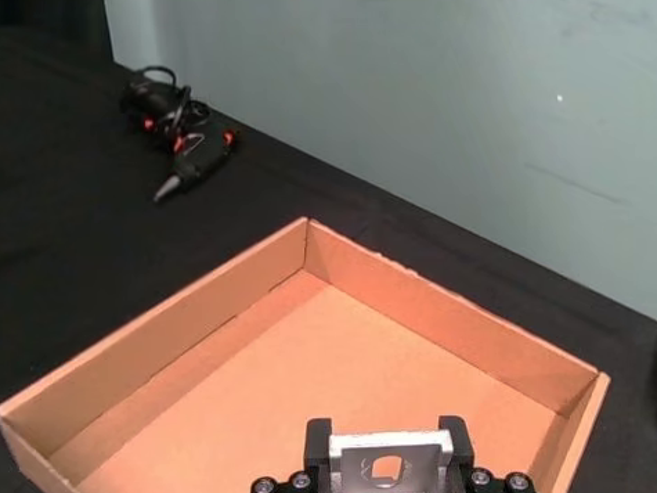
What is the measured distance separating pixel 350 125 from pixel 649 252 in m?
0.434

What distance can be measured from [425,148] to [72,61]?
44.6cm

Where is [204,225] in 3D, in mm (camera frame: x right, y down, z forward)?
(-91, -16, 403)

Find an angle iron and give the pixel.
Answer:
(383,481)

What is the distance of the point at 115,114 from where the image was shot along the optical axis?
1.727 feet

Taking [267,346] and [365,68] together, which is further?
[365,68]

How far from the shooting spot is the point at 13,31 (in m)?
0.677

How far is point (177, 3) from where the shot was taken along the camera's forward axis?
0.937m

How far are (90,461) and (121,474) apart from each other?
0.016 m

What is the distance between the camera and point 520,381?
0.303 meters

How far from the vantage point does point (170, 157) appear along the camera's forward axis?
1.558 feet

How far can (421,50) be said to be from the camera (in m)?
0.689

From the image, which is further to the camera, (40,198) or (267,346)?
(40,198)

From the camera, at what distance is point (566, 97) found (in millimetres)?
601

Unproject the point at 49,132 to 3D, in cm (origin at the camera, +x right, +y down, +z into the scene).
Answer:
(-24.6, -10.1, 48.5)

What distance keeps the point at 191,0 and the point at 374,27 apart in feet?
1.215

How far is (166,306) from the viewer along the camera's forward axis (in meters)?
0.276

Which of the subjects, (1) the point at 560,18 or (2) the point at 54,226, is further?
(1) the point at 560,18
